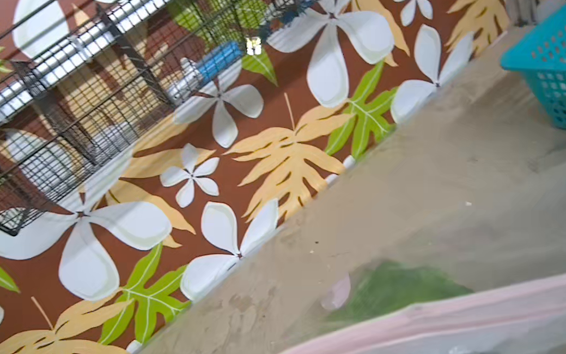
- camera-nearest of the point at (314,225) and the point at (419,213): point at (419,213)
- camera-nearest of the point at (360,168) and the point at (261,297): point at (261,297)
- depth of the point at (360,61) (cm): 68.9
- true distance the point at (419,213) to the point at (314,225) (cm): 16.1
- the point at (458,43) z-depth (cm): 78.2
